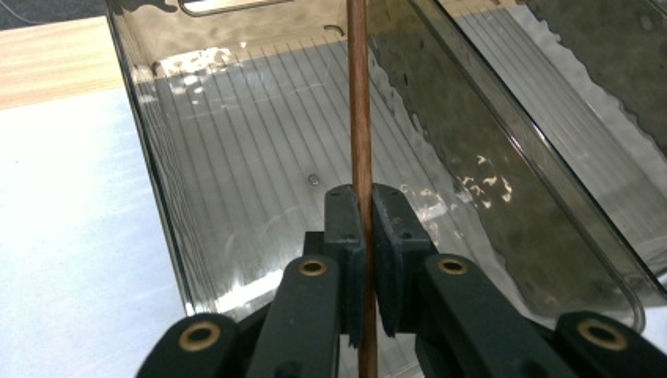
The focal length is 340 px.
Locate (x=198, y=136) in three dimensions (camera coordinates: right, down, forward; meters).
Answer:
(-0.086, -0.034, 0.218)

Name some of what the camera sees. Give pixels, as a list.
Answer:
- chopstick (361, 118)

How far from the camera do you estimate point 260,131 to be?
0.741ft

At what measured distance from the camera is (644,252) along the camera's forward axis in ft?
0.749

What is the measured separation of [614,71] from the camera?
257 millimetres

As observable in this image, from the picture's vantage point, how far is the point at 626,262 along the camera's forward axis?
0.139 meters

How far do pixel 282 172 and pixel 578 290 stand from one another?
0.166 meters

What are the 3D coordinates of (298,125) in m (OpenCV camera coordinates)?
(-0.024, -0.044, 0.232)

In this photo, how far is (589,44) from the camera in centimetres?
26.9

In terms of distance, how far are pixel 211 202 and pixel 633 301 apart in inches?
7.98

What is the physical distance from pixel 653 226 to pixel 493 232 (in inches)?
5.51

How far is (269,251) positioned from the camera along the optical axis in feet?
0.634

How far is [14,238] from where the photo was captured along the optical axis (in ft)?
0.589

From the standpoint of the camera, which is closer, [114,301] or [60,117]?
[114,301]

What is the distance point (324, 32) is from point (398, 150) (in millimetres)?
118

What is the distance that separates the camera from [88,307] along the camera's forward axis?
17.1 centimetres

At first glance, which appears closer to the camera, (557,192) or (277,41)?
(557,192)

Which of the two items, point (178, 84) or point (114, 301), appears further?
point (178, 84)
